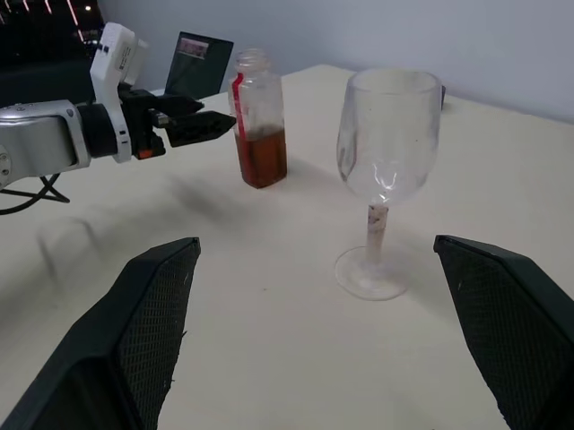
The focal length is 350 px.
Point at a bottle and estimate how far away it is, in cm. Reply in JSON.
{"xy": [256, 93], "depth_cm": 37.3}
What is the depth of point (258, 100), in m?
0.378
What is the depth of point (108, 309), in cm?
6.4
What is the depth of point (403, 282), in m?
0.301
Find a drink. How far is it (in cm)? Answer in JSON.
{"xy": [262, 151], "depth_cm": 41.4}
